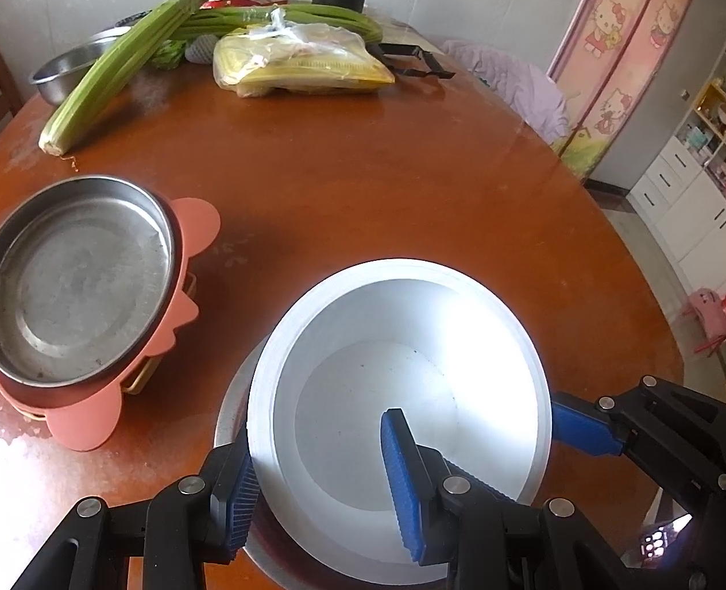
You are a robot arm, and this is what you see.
the spot at pixel (136, 449) vs the spot at pixel (288, 571) farther:
the spot at pixel (136, 449)
distance from camera to the white bowl at (346, 412):
13.9 cm
plastic bag position in the image:
(297, 62)
d(the spot at pixel (35, 373), the spot at pixel (128, 182)):
13.0 cm
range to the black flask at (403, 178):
not in view
the salmon-coloured mat range from camera:
18.9 cm
